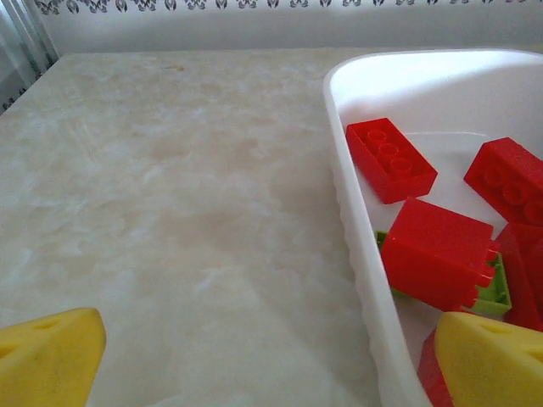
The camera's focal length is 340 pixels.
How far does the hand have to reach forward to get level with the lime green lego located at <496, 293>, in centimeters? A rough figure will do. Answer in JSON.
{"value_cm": 6}
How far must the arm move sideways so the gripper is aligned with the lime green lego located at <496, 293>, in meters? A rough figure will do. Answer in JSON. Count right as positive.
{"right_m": 0.11}
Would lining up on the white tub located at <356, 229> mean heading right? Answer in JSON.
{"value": true}
